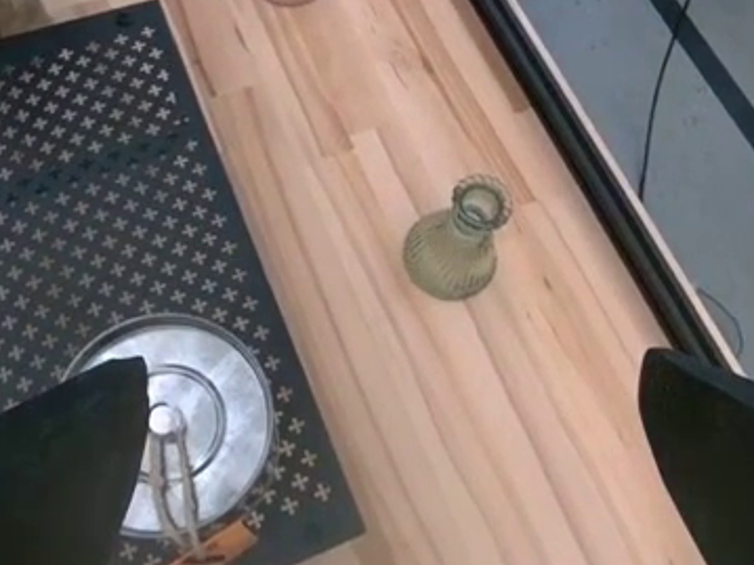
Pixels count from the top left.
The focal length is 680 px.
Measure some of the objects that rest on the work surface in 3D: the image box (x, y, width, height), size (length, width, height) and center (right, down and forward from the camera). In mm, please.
green glass vase: [403, 174, 109, 126]; [57, 56, 86]; [55, -25, 469] mm

